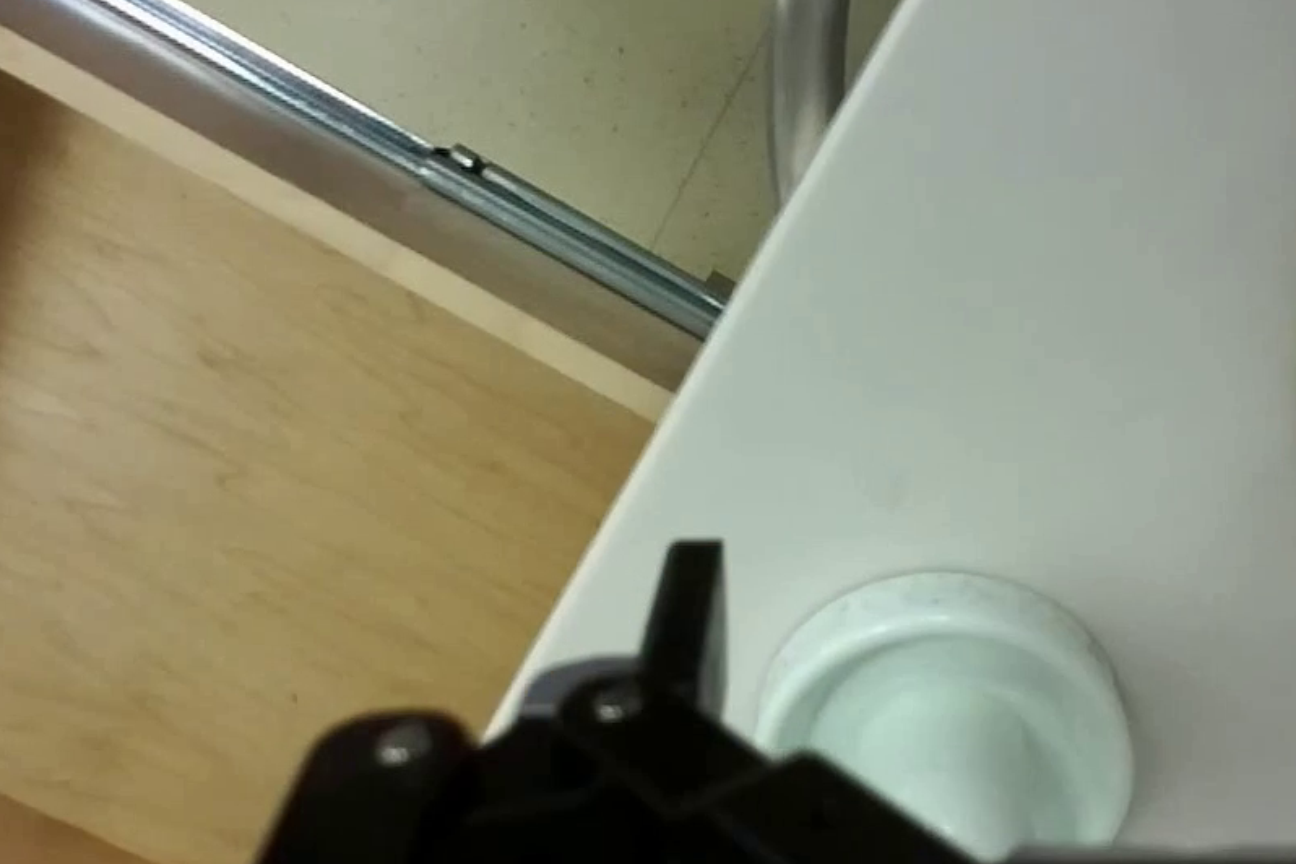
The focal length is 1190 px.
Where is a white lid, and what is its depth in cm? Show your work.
Pixel: (957, 728)
Opposite edges: (804, 623), (1132, 787)
Size in the image = √((1132 - 804)² + (787 - 623)²) = 367 px
Actual size ≈ 9.4 cm
Distance = focal length × actual size / size in the image = 1190 × 9.4 / 367 = 30.5 cm
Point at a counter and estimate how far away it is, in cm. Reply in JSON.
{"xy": [1103, 273], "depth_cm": 27.5}
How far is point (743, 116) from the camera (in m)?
1.128
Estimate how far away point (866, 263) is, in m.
0.277
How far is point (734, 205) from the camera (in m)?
1.159
